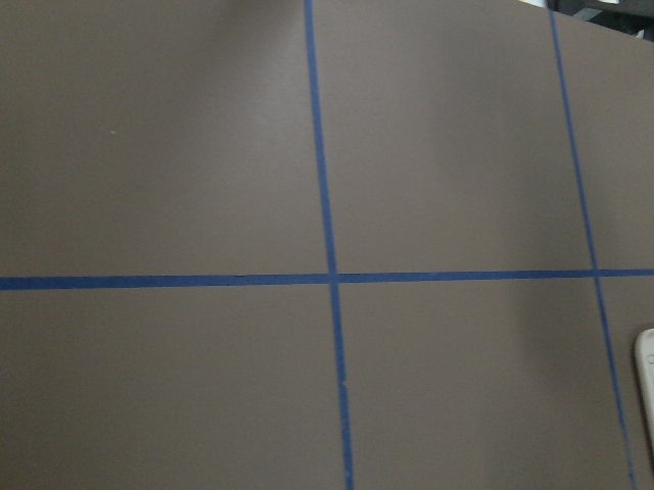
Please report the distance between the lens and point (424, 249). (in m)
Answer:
0.536
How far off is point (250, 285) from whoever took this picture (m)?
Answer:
0.447
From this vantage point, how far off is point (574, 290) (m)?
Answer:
0.622
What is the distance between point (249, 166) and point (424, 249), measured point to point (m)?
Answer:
0.215
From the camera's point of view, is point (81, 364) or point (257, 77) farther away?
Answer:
point (257, 77)
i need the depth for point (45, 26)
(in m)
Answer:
0.412
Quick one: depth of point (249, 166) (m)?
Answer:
0.468
